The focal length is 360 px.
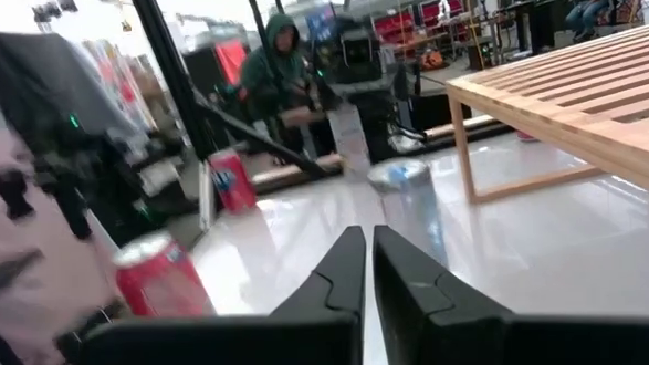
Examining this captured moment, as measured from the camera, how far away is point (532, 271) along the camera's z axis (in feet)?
1.104

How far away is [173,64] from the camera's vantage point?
0.718 meters

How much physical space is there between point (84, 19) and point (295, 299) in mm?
3282

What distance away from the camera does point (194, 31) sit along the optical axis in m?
3.124

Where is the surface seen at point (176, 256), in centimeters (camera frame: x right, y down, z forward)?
(-13.8, 6.9, 34.0)

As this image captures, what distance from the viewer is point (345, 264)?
7.9 centimetres

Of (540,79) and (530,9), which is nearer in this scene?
(540,79)

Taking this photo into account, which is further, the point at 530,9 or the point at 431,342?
the point at 530,9

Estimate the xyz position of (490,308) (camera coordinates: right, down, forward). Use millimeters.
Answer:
(29, 22, 61)

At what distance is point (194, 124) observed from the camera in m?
0.769

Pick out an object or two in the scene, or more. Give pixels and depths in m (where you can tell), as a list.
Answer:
- hood [273, 25]
- slim can [412, 202]: 0.299 m

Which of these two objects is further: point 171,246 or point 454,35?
point 454,35

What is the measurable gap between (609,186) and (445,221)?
20.2 cm

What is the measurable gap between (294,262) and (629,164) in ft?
1.298

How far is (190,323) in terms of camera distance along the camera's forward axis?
0.117 ft

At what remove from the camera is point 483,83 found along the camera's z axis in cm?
37.4

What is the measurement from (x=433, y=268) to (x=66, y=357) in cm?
46.6

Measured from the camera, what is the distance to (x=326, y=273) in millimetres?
74
